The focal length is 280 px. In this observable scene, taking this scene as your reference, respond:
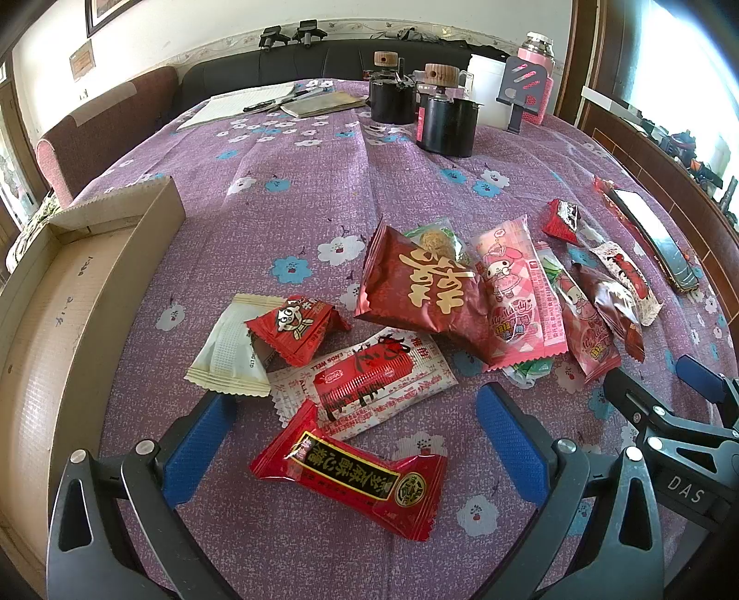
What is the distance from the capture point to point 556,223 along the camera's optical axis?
166 millimetres

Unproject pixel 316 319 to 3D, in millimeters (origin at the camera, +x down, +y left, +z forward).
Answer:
(7, 16, 117)

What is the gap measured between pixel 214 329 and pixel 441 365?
0.313 feet

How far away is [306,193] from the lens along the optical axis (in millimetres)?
197

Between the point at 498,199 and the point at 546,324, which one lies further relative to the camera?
the point at 498,199

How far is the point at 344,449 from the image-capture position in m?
0.081

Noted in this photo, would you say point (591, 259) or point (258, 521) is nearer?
point (258, 521)

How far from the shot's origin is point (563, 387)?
110 mm

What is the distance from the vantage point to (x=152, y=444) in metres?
0.062

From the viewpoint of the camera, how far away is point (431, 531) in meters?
0.078

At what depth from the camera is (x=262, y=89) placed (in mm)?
441

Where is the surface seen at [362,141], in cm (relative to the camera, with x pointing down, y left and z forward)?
(-15.2, -0.6, 23.8)

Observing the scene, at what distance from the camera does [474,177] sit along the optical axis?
21.3 cm

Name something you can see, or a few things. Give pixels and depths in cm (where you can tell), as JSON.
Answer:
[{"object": "dark red pouch", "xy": [416, 282], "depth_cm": 11.4}, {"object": "white-and-red packet", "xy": [364, 383], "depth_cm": 10.6}, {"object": "bright red bar packet", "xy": [350, 485], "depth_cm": 7.7}, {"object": "small red packet", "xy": [295, 330], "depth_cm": 11.3}, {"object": "purple flowered tablecloth", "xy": [286, 153], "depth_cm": 24.0}, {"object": "open cardboard box", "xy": [69, 314]}]

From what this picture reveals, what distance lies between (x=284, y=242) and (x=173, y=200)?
96mm

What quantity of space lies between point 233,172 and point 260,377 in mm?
205

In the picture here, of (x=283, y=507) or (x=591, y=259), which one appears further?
(x=591, y=259)

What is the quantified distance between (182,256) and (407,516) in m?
0.190
